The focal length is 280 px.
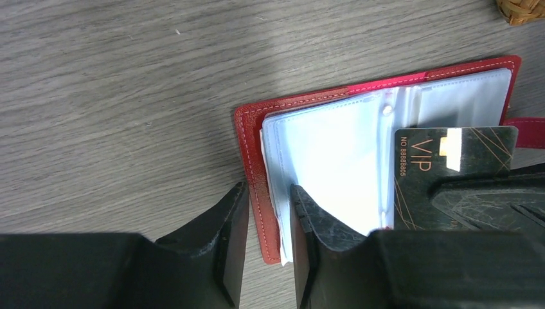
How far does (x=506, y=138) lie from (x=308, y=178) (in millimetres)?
97

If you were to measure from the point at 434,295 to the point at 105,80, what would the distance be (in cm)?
13.1

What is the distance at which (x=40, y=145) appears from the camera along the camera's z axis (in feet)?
0.394

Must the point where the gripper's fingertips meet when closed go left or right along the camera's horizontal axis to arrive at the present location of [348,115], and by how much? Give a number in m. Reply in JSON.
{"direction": "right", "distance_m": 0.042}

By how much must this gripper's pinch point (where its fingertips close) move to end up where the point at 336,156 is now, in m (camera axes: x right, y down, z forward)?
(0.038, -0.018, 0.003)

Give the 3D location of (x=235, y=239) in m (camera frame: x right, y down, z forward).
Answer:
(-0.012, 0.027, 0.089)

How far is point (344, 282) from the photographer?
0.045 meters

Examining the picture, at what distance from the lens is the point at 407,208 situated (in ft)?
0.542

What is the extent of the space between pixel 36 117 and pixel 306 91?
0.119 metres

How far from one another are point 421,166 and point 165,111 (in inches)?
5.37

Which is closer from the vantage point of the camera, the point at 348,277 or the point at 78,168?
the point at 348,277

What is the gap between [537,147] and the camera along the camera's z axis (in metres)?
0.172

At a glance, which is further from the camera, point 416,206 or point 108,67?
point 416,206

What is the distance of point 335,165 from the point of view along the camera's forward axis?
0.506ft

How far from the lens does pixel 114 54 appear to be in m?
0.112

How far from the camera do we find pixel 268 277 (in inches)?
7.44

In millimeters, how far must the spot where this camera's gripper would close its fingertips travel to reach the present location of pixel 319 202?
34

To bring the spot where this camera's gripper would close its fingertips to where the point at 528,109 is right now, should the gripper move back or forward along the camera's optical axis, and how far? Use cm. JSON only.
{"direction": "forward", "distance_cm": 2.8}

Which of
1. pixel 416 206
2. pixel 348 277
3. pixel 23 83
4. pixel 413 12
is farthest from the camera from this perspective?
pixel 416 206

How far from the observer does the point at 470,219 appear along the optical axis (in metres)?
0.149

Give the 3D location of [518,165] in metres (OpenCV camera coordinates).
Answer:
(0.175, 0.007, 0.195)

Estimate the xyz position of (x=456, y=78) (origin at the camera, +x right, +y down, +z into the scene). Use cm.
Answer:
(9.9, -4.1, 14.8)

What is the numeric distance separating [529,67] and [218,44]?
0.592 feet

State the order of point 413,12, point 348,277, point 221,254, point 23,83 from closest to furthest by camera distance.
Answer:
point 348,277 < point 221,254 < point 23,83 < point 413,12

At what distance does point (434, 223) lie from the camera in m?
0.160

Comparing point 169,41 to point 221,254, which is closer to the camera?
point 221,254

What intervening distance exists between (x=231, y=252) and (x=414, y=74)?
12.9cm
